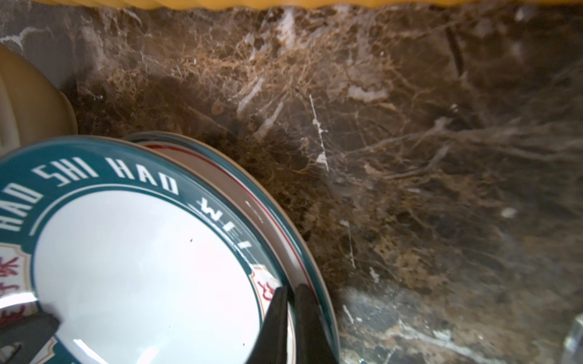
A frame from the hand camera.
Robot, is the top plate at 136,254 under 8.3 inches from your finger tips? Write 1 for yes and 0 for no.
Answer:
1
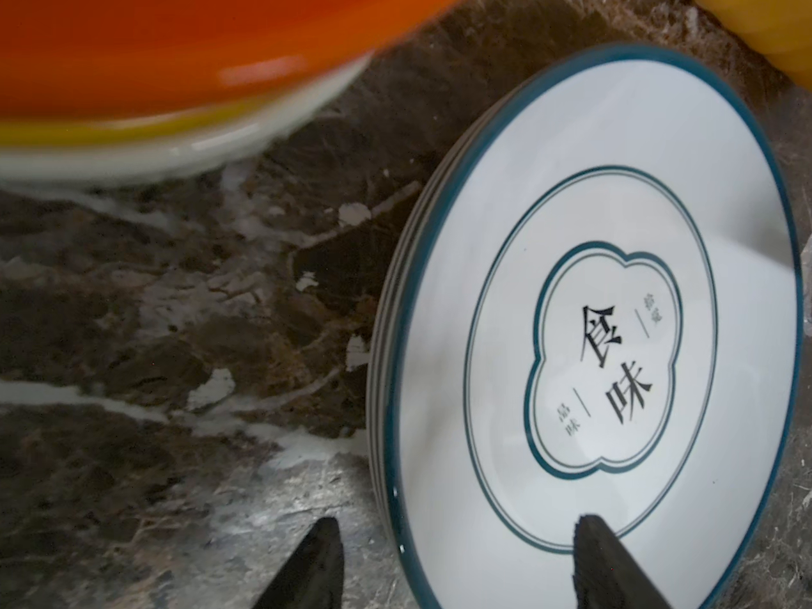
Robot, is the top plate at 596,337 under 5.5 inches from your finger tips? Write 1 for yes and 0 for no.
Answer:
1
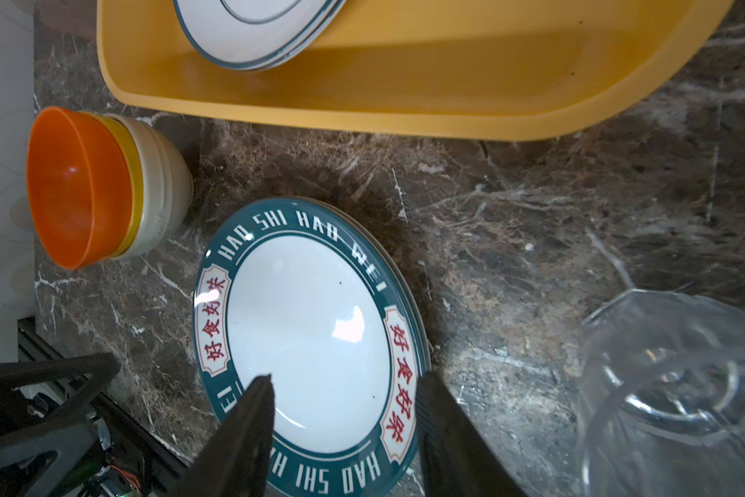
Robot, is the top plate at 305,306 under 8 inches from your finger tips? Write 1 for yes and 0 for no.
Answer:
1
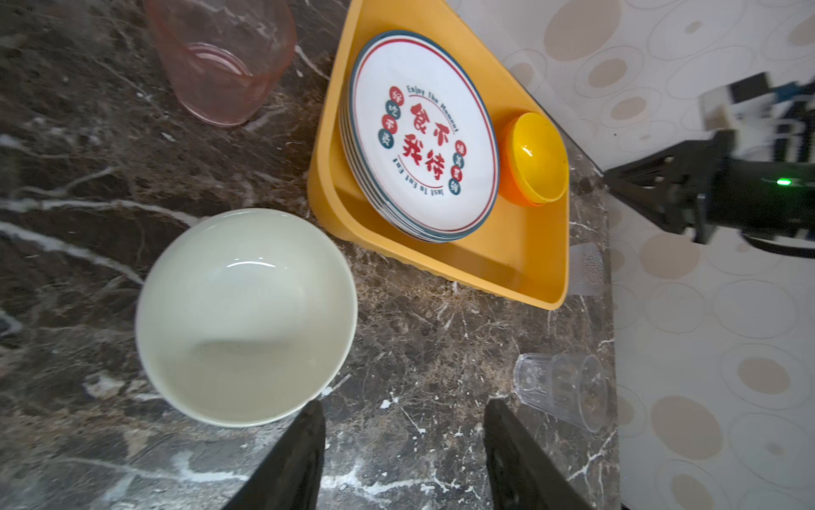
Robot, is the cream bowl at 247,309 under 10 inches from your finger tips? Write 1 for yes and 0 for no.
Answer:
1
